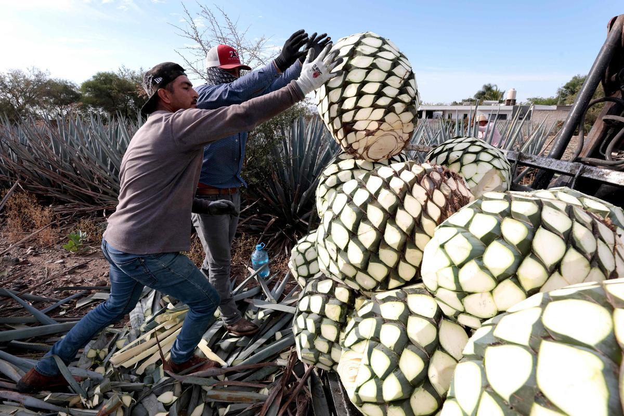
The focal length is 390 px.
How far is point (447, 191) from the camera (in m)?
1.117
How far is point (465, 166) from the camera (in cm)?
140.4
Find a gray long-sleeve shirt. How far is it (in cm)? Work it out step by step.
Pixel: (177, 171)
Opposite edges: (109, 243), (290, 83)
Span in pixels = sqrt((290 - 109)**2 + (243 - 83)**2) = 242 px
Real span ~ 111.2 cm
Distance = focal length * real span / span in pixels = 390 * 111.2 / 242 = 179.2 cm
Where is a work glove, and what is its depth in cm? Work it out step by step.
Pixel: (318, 69)
Opposite edges: (300, 89), (336, 50)
Span in pixels = sqrt((336 - 300)**2 + (89 - 50)**2) = 53 px
Real span ~ 20.3 cm
Distance = focal length * real span / span in pixels = 390 * 20.3 / 53 = 149.4 cm
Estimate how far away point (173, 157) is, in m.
1.762
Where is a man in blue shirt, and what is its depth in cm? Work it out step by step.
Pixel: (233, 154)
Opposite edges: (225, 326), (295, 32)
Span in pixels = sqrt((295 - 225)**2 + (326 - 32)**2) = 302 px
Real span ~ 178.2 cm
Distance = focal length * real span / span in pixels = 390 * 178.2 / 302 = 230.1 cm
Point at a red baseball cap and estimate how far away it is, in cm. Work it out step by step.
Pixel: (224, 58)
Opposite edges: (206, 53), (250, 68)
Span in pixels = sqrt((250 - 206)**2 + (68 - 53)**2) = 46 px
Real span ~ 28.7 cm
Distance = focal length * real span / span in pixels = 390 * 28.7 / 46 = 243.3 cm
